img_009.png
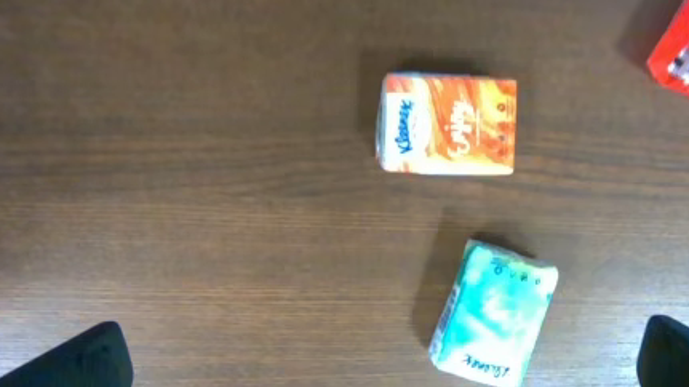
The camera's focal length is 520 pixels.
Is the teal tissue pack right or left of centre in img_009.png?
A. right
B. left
A.
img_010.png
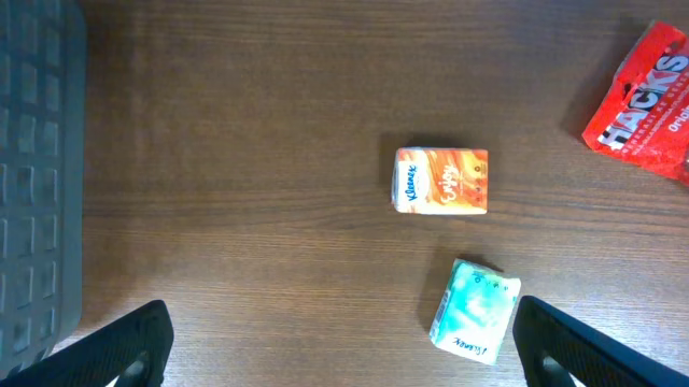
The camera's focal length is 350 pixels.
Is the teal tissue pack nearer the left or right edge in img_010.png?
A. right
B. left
A.
